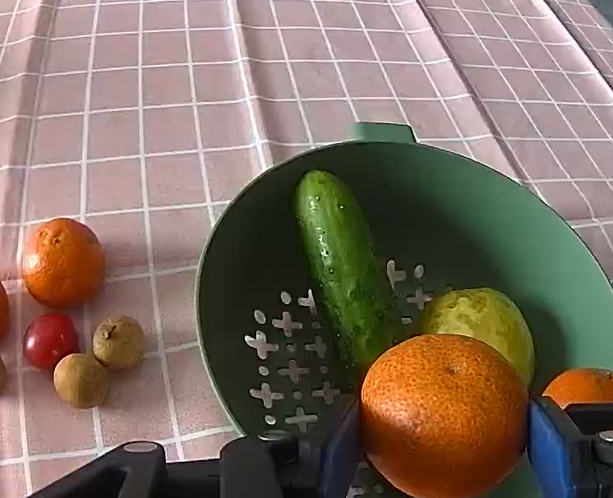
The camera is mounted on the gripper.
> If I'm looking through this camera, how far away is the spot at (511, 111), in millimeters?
About 470 mm.
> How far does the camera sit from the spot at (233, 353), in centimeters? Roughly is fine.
About 27 cm.
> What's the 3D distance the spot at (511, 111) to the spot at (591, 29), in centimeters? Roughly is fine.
About 23 cm.
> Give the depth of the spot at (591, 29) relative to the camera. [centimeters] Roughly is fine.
About 60 cm.
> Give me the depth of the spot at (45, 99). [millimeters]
About 397 mm.
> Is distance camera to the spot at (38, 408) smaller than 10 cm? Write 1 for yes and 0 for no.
0
